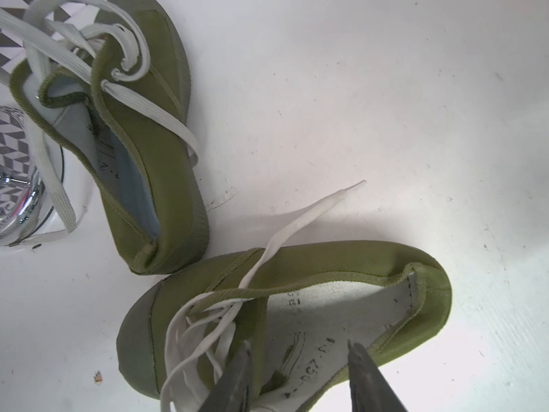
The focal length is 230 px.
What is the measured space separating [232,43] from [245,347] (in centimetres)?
27.5

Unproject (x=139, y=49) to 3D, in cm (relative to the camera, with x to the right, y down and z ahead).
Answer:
(-10.5, -11.4, 18.7)

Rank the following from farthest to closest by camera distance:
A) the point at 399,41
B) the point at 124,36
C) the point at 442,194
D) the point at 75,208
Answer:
the point at 75,208, the point at 399,41, the point at 442,194, the point at 124,36

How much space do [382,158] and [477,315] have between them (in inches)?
5.59

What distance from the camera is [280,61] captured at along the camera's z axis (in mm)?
241

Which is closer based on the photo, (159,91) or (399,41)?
(159,91)

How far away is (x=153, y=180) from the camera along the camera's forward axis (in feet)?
0.601

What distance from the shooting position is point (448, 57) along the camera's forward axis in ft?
0.689

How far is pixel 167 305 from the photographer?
178 millimetres

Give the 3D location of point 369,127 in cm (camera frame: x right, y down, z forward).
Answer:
(8.9, -6.8, 21.5)

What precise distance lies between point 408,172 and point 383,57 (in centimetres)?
10.8

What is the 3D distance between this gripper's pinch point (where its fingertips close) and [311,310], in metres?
0.108

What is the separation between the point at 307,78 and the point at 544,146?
207 mm

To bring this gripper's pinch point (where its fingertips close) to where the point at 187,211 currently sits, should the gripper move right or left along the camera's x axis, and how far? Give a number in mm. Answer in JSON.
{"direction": "left", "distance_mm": 75}

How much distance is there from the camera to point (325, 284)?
191 mm

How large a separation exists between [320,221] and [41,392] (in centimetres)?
33.7

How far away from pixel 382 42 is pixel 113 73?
233 mm

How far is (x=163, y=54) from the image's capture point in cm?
20.7

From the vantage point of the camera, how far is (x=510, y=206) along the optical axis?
183mm

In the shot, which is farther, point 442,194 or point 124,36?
point 442,194

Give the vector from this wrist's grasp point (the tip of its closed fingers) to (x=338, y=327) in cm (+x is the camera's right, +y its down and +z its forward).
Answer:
(5.0, 3.9, 9.1)

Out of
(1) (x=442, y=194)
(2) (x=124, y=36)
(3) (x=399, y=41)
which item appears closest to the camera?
(2) (x=124, y=36)

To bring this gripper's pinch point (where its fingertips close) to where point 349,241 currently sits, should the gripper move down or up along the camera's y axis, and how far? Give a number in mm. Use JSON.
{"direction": "up", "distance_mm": 28}

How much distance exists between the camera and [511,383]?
16.5 centimetres

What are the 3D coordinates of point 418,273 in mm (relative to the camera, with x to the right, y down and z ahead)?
(97, 43, 152)

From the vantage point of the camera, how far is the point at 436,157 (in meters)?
0.200
